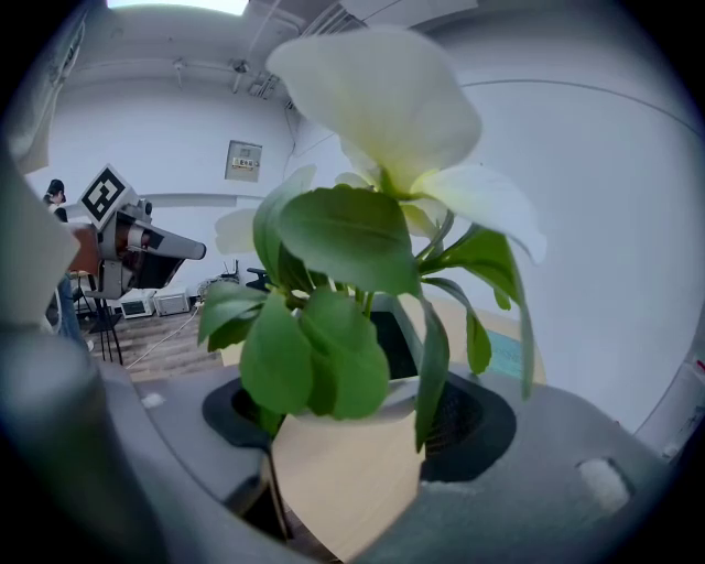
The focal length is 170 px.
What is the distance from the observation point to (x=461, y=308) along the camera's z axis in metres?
0.711

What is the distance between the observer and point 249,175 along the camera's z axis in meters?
1.809

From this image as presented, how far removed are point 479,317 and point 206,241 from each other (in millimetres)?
2758

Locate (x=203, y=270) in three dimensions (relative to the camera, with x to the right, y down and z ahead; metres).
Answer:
(-1.944, -0.110, 1.745)

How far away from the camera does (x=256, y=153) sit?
175.9 cm

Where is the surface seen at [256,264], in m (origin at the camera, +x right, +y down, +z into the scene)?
(-1.393, -0.201, 2.211)

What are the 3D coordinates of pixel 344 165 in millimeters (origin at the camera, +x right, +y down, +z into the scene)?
(-76, -1027, 1345)

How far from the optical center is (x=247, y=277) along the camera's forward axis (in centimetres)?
217.3

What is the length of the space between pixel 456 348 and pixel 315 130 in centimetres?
243.7

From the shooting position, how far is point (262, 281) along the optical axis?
5.005 ft

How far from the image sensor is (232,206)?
6.004ft

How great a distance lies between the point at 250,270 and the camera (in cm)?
143.3

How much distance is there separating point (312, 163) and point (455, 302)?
1.991m

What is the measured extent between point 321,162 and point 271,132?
1.138 m

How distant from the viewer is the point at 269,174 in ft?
6.428

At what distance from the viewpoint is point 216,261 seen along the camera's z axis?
184.0 cm
